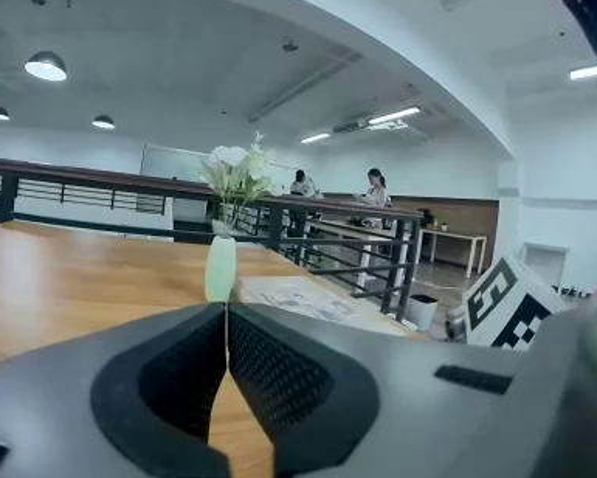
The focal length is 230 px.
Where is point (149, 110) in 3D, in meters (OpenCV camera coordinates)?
(-3.787, -3.342, 4.680)

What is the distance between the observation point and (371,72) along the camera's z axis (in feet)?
12.17

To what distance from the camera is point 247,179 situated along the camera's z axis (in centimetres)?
41.0

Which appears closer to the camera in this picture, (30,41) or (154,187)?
(154,187)

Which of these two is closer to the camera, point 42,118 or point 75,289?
point 75,289

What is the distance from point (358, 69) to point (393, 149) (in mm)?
2933

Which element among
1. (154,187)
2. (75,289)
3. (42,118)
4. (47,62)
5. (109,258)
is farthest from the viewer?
(42,118)

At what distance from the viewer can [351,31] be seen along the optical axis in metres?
1.23

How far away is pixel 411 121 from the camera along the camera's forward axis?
16.751 ft

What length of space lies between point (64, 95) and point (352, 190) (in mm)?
8617

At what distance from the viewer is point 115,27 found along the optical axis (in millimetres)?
1965

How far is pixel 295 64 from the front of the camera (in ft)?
11.94

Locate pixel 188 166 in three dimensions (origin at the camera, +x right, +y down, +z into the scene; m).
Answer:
(-3.345, -2.202, 6.432)

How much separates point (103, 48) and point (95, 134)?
3009 mm

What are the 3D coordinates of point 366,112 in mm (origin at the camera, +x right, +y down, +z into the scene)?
(1851, -3042, 5474)

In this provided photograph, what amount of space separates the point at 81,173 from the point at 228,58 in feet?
13.39

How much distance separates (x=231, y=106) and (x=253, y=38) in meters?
2.65

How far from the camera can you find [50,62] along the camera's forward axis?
3.460 ft

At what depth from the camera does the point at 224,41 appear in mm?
2854

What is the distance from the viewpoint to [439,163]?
5342mm

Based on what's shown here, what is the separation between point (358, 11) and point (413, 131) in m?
4.39

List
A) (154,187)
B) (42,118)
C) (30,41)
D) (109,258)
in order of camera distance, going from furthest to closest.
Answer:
(42,118)
(30,41)
(154,187)
(109,258)

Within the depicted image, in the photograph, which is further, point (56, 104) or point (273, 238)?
point (56, 104)
